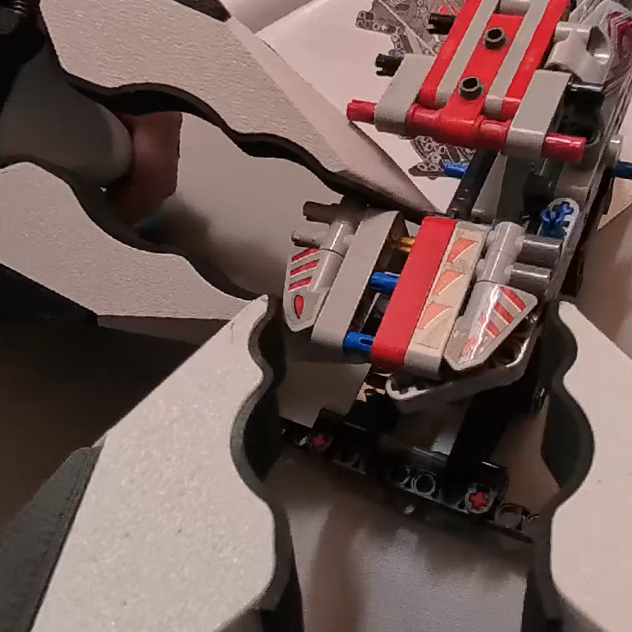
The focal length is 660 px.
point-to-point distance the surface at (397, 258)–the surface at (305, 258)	22 mm.
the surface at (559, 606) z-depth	65 mm.
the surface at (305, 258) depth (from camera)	161 mm.
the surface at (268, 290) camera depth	247 mm.
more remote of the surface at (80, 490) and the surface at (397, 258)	The surface at (397, 258).
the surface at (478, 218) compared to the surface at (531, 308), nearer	The surface at (531, 308).
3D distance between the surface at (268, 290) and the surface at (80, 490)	163 mm.
